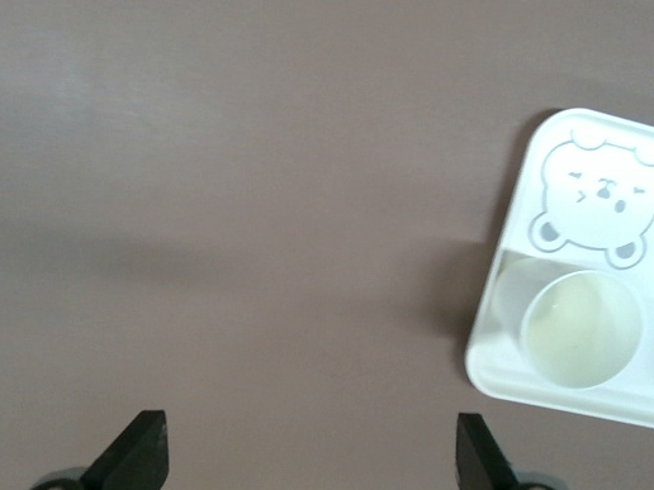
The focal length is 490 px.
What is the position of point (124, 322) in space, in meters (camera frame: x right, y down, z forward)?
(-0.150, 0.058, 0.368)

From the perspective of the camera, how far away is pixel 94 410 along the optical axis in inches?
14.99

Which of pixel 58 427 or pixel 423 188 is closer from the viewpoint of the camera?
pixel 423 188

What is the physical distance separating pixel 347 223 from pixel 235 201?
0.082 meters

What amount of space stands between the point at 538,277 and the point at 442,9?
0.623 ft

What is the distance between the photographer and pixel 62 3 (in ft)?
1.072

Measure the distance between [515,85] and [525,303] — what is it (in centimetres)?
15.6

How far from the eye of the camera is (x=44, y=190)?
349 millimetres

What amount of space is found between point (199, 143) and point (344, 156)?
101 mm

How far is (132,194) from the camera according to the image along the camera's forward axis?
1.150ft

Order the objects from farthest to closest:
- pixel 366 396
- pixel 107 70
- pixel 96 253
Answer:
pixel 366 396 → pixel 96 253 → pixel 107 70

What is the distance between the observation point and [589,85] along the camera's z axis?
34.1 centimetres

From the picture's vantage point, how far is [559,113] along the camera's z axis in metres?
0.333

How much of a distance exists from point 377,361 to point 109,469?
27.6cm

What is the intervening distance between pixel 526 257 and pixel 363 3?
8.41 inches

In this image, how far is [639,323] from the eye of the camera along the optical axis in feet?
1.034

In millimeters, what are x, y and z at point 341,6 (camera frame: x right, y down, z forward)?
(10, -159, 329)

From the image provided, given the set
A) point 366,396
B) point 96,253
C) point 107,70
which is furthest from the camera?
point 366,396

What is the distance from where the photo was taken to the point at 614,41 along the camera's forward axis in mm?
336

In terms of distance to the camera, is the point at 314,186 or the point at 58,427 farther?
the point at 58,427

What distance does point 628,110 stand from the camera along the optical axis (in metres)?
0.345

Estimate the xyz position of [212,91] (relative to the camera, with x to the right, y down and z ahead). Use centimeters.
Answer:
(-7.8, -10.4, 33.8)

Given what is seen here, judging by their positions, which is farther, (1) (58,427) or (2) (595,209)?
(1) (58,427)
